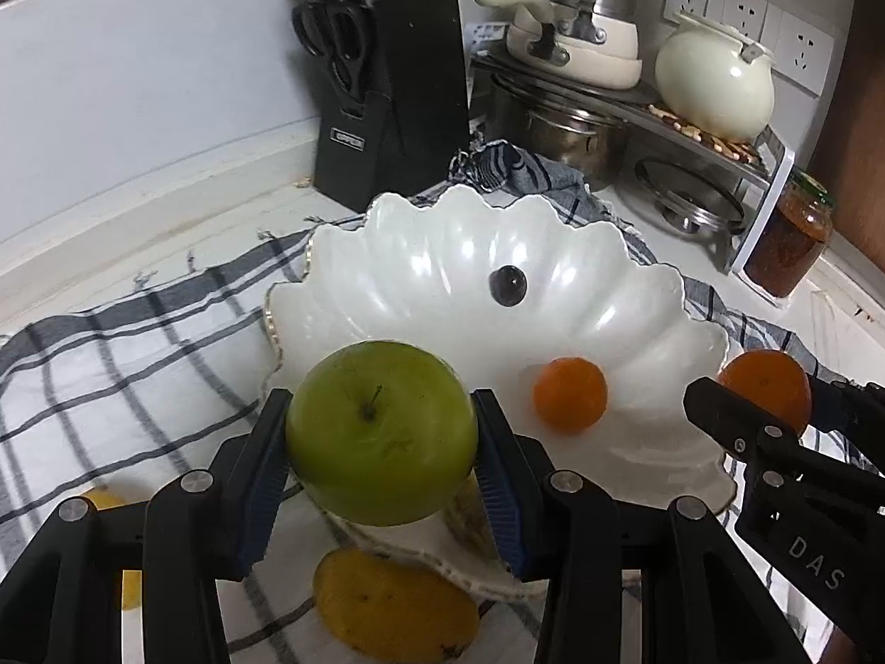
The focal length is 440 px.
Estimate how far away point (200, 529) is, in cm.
6.2
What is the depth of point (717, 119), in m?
0.350
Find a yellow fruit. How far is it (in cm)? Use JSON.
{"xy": [395, 616], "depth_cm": 14.2}
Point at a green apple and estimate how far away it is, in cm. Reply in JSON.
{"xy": [382, 431], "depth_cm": 8.7}
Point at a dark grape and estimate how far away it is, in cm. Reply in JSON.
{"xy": [509, 283], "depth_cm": 31.2}
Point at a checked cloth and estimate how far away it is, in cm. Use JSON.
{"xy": [100, 358], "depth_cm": 26.3}
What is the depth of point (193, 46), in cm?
30.9
